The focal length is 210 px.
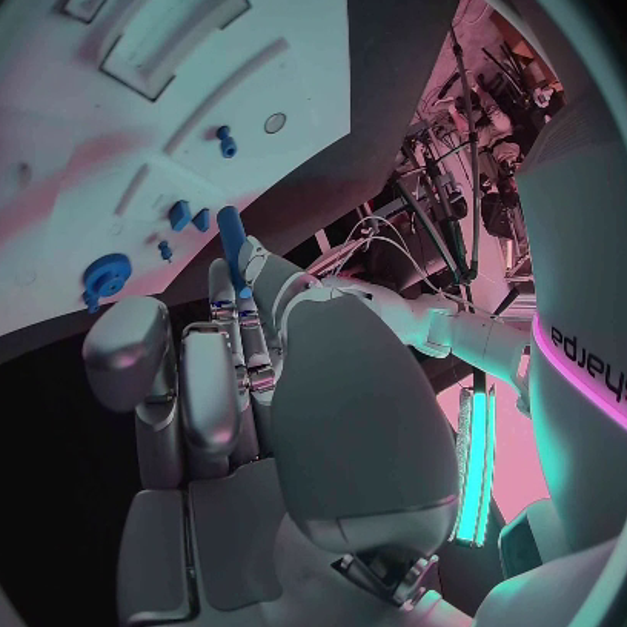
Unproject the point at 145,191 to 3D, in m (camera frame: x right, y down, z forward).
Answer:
(-0.141, -0.088, 0.130)

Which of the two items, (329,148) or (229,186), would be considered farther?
(329,148)

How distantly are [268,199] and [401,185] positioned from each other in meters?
0.460

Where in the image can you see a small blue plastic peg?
[237,246]

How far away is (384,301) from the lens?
1.209 feet

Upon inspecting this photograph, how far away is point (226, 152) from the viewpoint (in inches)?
5.33

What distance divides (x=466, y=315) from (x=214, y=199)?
1.703 ft

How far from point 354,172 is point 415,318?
0.275m

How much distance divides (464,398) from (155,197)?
31.30 inches

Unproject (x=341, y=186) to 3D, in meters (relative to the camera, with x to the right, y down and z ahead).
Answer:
(0.064, -0.220, 0.418)

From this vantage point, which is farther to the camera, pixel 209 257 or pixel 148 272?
pixel 209 257

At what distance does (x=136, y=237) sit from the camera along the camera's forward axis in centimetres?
16.7

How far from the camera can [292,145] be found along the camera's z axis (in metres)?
0.208

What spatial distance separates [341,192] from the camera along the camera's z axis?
0.451 meters

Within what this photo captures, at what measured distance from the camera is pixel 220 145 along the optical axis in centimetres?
13.4

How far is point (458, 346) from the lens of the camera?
1.339 feet

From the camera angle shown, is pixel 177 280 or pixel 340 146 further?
pixel 177 280

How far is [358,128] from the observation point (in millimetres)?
245
